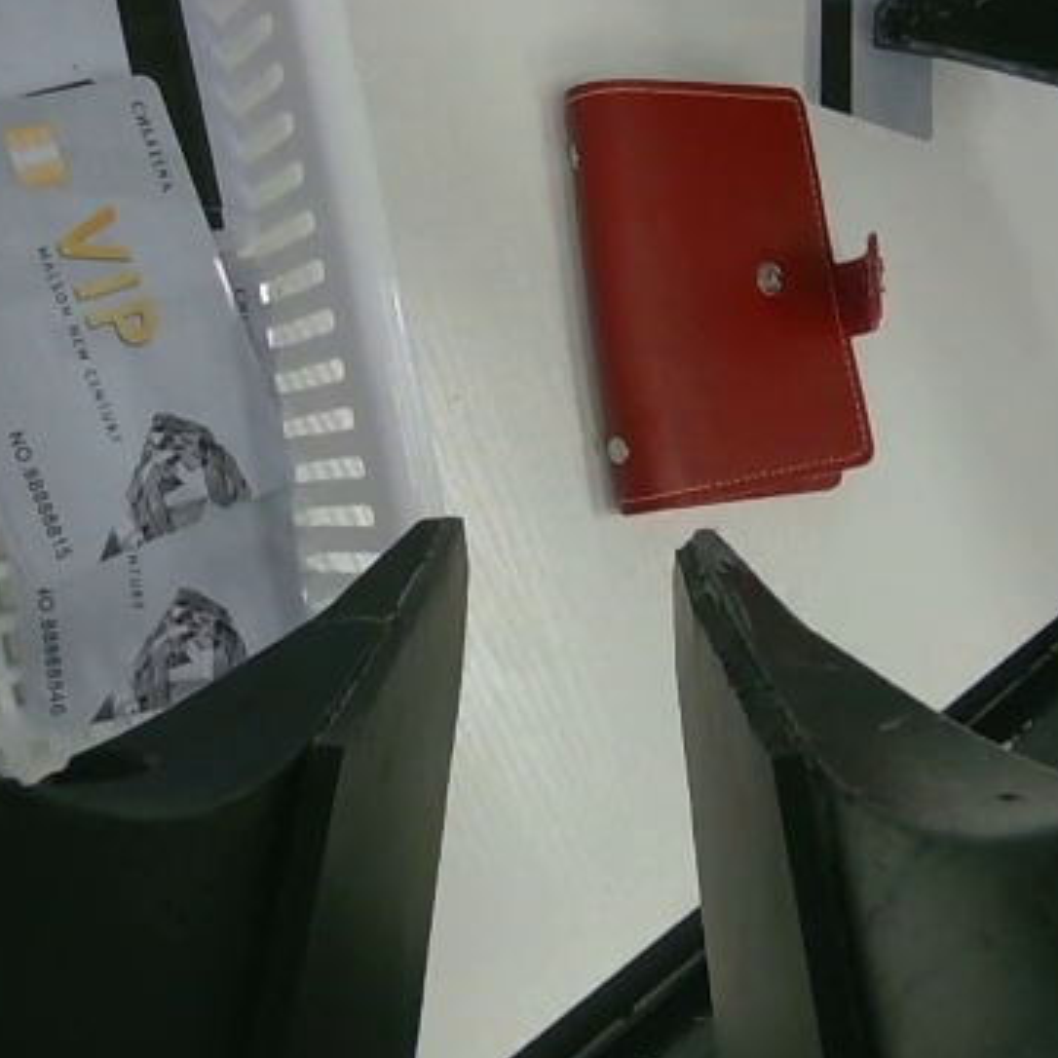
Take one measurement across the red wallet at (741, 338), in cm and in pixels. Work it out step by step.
Real size ≈ 10.5 cm
Edges: (711, 86), (760, 496)
Size in the image = √((760 − 711)² + (496 − 86)²) = 413 px
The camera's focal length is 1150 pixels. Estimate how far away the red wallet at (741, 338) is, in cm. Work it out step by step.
Depth = focal length × real size / size in the image = 1150 × 10.5 / 413 = 29.2 cm
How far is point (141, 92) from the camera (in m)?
0.221
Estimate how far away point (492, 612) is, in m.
0.263
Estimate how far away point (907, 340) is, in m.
0.343
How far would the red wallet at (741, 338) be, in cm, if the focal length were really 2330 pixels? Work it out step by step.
Depth = focal length × real size / size in the image = 2330 × 10.5 / 413 = 59.2 cm
